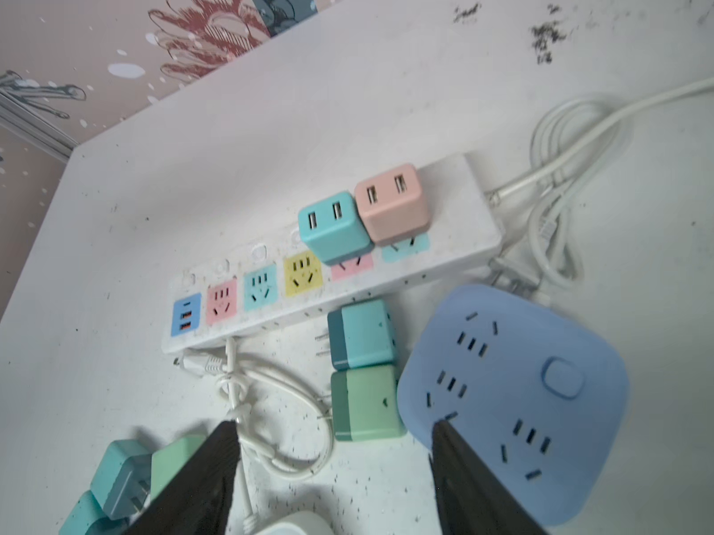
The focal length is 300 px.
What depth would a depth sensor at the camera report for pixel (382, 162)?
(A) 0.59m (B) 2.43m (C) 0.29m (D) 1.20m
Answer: (C)
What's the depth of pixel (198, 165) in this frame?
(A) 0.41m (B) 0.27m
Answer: (A)
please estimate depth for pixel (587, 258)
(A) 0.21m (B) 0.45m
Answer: (A)
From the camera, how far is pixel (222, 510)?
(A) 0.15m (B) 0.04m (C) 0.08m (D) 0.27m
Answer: (C)
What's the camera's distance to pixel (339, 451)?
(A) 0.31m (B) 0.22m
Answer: (B)
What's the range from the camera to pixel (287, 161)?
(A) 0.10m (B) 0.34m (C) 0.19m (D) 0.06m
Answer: (B)
